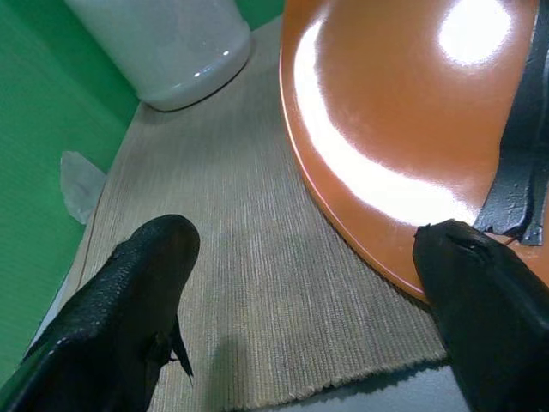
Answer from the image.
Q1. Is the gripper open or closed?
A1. It is open.

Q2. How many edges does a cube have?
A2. Twelve edges.

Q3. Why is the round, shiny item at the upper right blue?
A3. It isn't blue; it is orange.

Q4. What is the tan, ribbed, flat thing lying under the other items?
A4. A woven cloth mat.

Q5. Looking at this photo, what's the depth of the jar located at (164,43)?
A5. 260 millimetres

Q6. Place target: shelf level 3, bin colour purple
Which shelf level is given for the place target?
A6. The place target is on shelf level 3.

